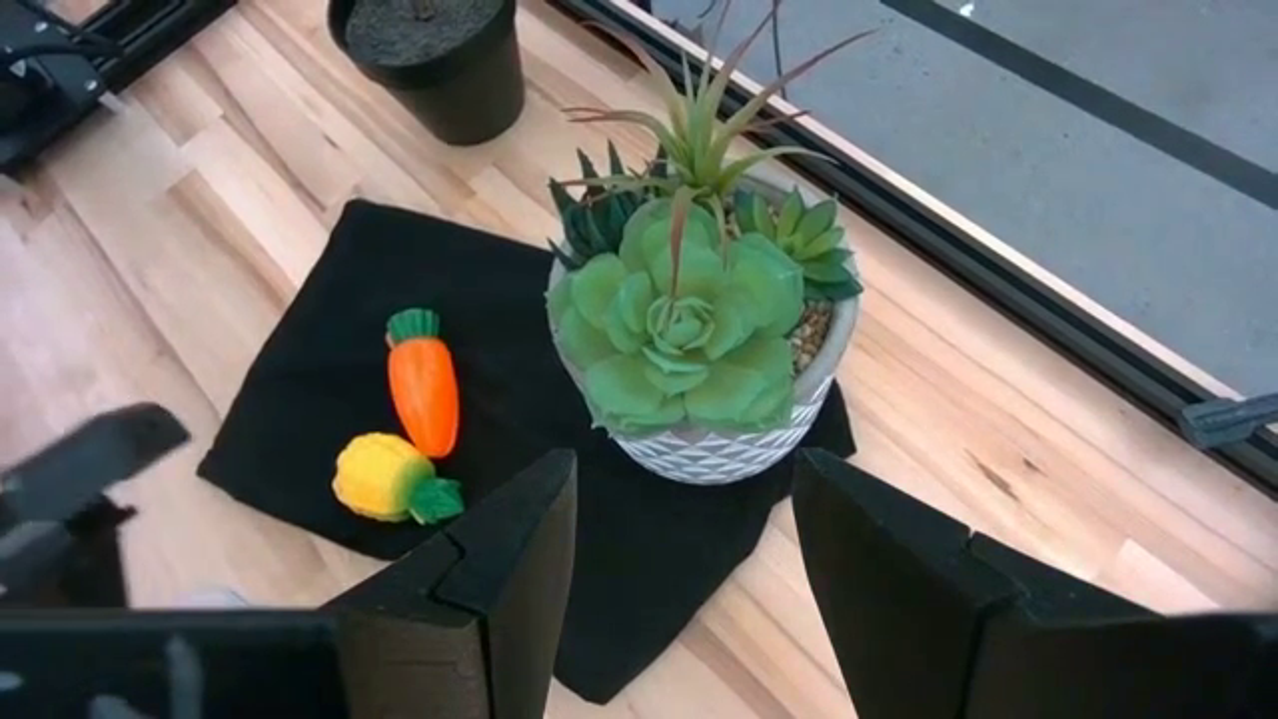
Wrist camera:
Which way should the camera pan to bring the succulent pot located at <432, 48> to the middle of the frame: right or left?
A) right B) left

B)

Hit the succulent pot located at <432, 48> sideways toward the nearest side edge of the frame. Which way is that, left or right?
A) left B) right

A)

